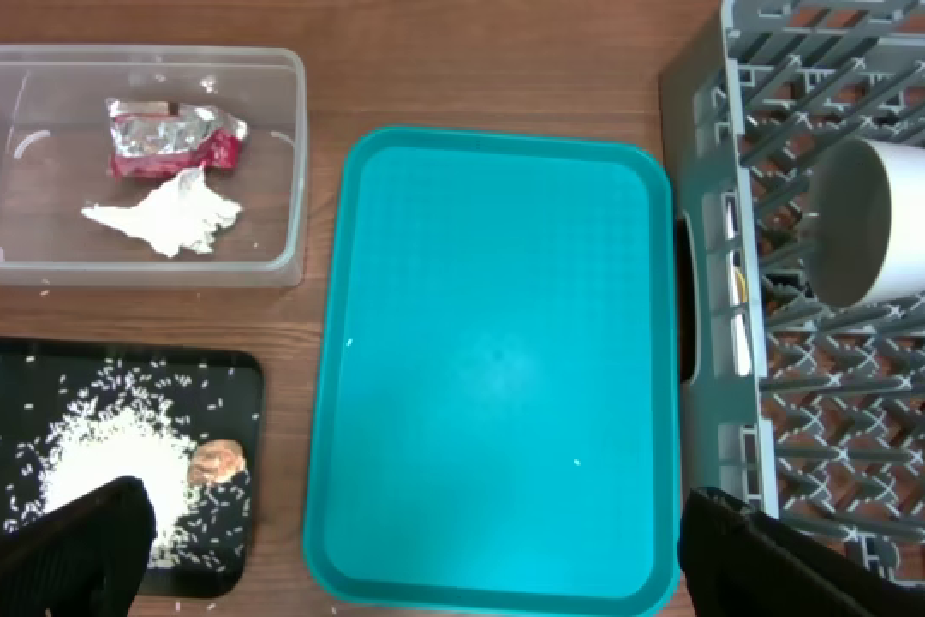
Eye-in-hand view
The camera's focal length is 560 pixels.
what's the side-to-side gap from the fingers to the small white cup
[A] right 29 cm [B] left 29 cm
[A] right 29 cm
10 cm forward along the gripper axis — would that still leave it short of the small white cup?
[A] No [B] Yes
[B] Yes
